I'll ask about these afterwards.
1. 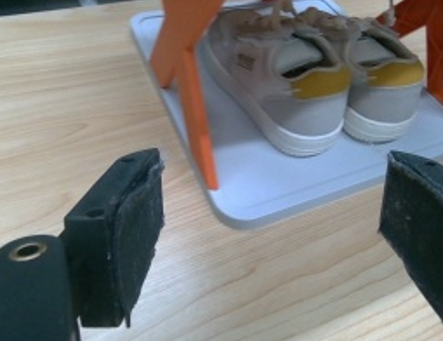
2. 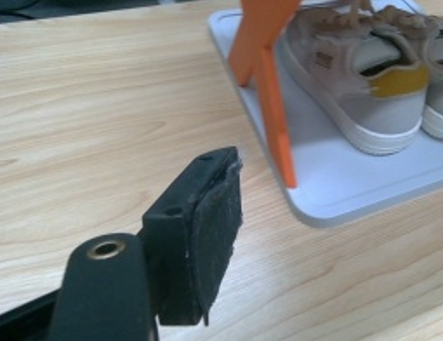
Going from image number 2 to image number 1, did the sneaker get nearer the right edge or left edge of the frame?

left edge

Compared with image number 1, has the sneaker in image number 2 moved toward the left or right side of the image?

right

